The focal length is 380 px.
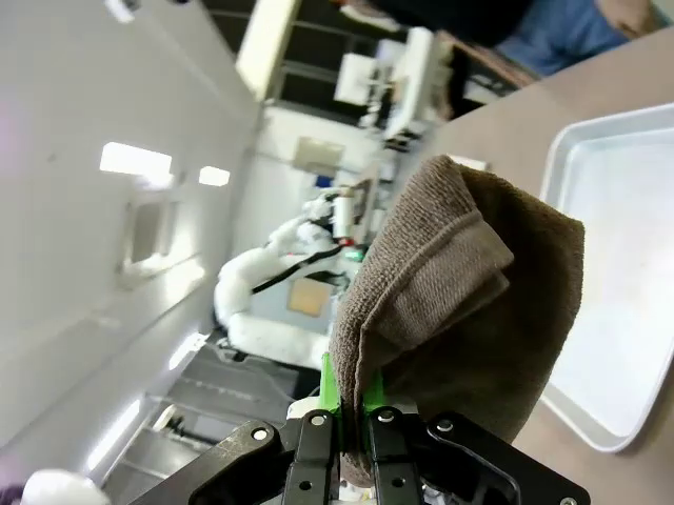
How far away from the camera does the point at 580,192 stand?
446 mm

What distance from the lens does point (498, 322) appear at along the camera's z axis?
0.426ft

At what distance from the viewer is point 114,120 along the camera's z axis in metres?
2.158

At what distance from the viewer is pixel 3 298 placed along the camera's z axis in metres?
1.452

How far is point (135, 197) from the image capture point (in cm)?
271.6

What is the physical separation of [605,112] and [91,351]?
121.94 inches

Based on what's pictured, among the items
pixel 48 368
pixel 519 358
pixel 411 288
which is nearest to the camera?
pixel 411 288

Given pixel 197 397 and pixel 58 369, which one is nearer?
pixel 58 369

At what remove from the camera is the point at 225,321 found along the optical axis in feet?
3.543

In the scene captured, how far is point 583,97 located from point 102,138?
2548 mm

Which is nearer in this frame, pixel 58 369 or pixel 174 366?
pixel 58 369

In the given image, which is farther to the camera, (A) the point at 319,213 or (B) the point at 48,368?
(B) the point at 48,368

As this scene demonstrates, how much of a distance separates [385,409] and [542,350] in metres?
0.070

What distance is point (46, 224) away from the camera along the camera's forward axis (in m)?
1.739

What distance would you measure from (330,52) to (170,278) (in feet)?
13.398

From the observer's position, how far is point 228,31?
196.09 inches

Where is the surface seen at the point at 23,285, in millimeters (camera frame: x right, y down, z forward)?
(-1713, 146, 1609)

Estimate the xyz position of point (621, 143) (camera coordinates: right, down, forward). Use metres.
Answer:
(0.351, -0.142, 0.367)

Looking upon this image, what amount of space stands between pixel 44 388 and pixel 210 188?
296.6 cm

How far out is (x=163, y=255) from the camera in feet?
11.358

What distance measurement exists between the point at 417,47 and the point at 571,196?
189.1cm

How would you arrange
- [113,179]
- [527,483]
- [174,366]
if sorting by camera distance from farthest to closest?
1. [174,366]
2. [113,179]
3. [527,483]

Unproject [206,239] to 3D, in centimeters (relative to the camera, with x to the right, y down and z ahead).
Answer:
(-157.6, -23.8, 450.5)
